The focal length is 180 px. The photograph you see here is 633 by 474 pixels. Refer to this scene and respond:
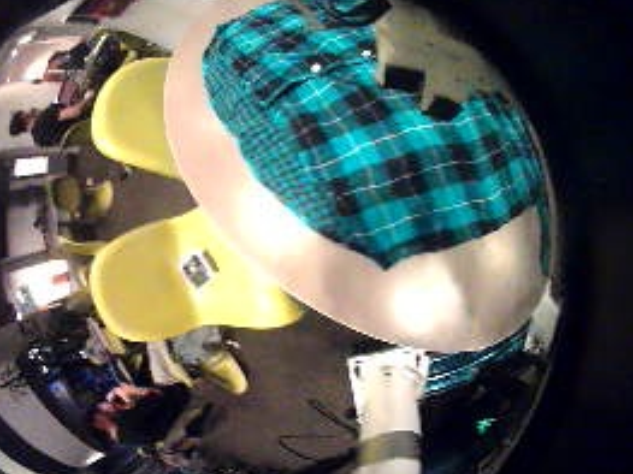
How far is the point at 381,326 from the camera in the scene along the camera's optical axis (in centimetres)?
21.3

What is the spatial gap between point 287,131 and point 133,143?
16.02 inches

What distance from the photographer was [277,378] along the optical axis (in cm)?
110.7

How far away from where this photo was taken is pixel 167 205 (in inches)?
46.39

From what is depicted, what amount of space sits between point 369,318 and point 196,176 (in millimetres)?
315

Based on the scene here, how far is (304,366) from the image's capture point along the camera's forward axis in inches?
42.16

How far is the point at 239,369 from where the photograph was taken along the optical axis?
1.06 metres

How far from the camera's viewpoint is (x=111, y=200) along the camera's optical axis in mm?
1302

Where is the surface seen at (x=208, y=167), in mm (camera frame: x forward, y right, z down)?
(229, -150, -111)

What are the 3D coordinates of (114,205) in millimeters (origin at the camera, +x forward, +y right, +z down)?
(1308, -2407, -548)

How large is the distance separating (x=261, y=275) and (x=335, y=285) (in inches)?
16.30

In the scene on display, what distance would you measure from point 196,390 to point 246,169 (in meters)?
1.29

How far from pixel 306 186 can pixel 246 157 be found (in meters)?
0.09

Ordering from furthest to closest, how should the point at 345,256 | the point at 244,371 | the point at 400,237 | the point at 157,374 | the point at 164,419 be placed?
the point at 244,371, the point at 157,374, the point at 164,419, the point at 345,256, the point at 400,237

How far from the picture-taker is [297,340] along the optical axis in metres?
1.07

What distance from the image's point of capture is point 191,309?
0.60 meters

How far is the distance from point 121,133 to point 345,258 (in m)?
0.56

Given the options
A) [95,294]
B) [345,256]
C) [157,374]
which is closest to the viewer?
[345,256]

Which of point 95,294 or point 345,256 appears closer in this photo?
point 345,256

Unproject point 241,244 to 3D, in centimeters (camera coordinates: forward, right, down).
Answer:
(23.1, -9.9, 0.8)

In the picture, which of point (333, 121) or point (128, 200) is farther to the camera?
point (128, 200)

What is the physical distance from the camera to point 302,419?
3.617ft

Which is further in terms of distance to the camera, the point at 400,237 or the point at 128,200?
the point at 128,200
